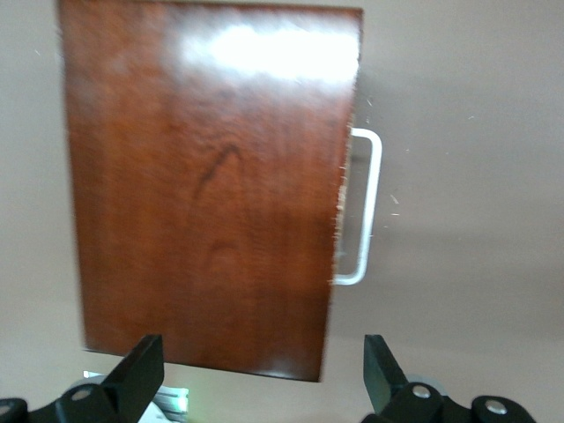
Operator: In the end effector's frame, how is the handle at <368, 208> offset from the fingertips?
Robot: Right: 10.1 centimeters, up: 5.1 centimeters, forward: 21.2 centimeters.
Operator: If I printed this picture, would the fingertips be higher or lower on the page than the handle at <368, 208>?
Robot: Lower.
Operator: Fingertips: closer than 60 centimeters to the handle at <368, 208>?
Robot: Yes.
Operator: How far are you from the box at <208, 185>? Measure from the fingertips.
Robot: 17.9 centimeters.
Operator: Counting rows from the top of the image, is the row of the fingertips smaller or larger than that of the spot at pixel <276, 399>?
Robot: Smaller.
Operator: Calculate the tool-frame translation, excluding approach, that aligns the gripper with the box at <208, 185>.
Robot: Left: 5.9 centimeters, up: 7.6 centimeters.
